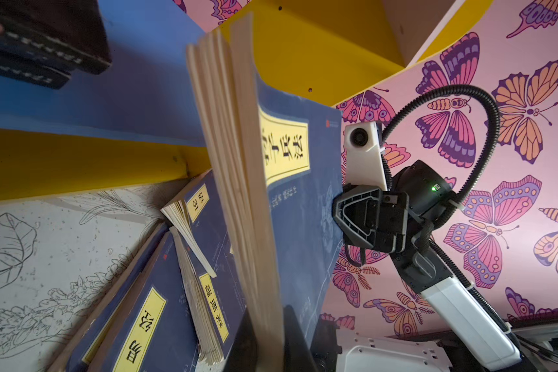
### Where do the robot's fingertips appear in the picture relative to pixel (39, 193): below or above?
below

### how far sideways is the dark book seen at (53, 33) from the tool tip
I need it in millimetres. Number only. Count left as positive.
+93

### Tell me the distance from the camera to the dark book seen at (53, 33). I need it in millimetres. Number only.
96

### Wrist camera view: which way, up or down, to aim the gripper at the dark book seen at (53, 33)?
up

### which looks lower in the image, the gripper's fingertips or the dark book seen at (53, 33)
the gripper's fingertips

